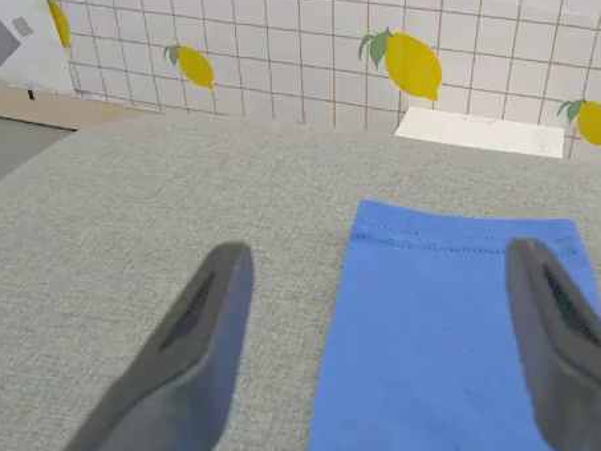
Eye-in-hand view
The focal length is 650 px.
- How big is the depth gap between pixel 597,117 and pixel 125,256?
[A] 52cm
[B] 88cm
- [A]
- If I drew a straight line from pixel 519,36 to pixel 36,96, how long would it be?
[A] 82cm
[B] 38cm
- [A]
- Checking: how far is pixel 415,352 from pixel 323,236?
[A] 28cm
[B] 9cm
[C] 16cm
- [B]
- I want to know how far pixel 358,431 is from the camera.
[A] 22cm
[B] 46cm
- [A]
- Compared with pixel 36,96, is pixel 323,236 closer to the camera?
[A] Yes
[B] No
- [A]
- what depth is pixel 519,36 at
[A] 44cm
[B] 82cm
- [B]
